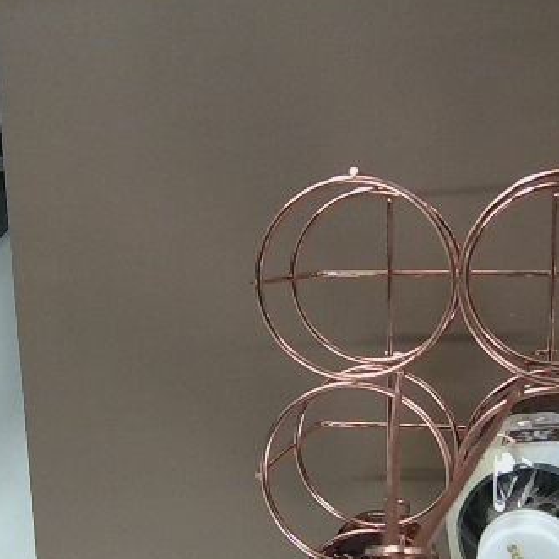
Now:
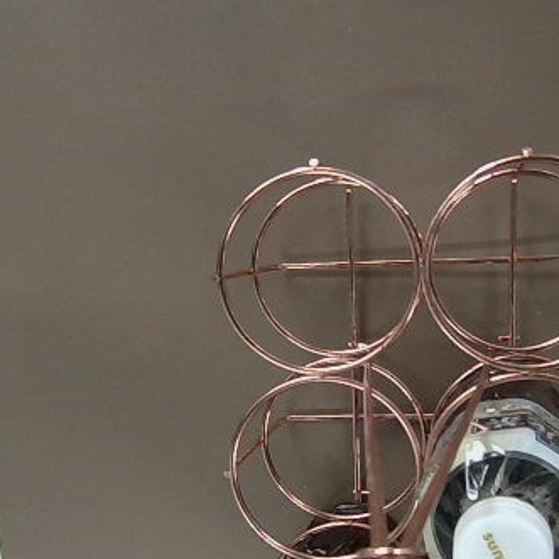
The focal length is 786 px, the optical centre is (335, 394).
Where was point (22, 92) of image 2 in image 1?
[67, 105]
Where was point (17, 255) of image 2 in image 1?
[57, 249]
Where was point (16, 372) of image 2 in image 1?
[52, 352]
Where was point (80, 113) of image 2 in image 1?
[116, 126]
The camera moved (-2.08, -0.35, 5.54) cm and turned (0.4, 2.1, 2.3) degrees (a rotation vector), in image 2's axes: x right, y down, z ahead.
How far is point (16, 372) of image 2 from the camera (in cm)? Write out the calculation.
Match in image 1: (52, 352)
Lens distortion: small
Without the rotation = (52, 352) rotated by (-0.4, -2.1, -2.3) degrees = (18, 369)
Parallax in y = 369 - 372 = -3 px, too small to triangulate
Depth: about 47.3 cm
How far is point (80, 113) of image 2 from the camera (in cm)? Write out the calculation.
Match in image 1: (116, 126)
Lens distortion: small
Without the rotation = (116, 126) rotated by (-0.4, -2.1, -2.3) degrees = (75, 139)
Parallax in y = 139 - 113 = 26 px
Pixels from centre = 139 - 394 = -255 px
Depth = (focal length * move down - pixels from centre * move ahead) / parallax = (786 * (-0.35) - (-255) * 5.54) / 26 = (-275.1 - (-1412.7)) / 26 = 1137.6 / 26 = 43.8 cm
